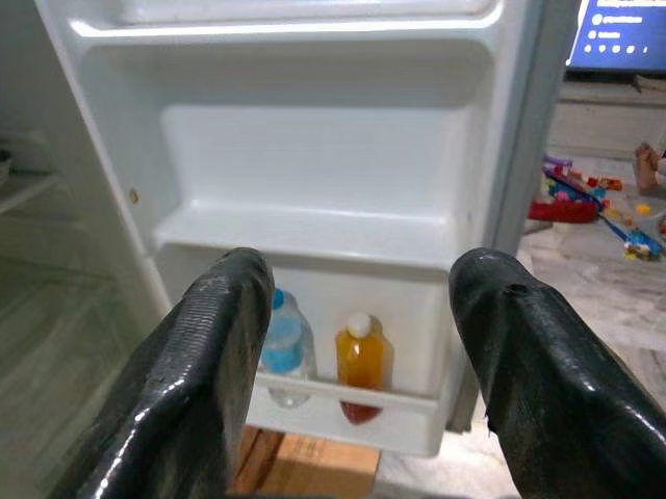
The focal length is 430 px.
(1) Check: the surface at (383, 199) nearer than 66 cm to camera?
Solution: Yes.
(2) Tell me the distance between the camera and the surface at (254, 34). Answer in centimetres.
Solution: 31.0
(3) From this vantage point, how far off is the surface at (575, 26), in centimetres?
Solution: 29.3
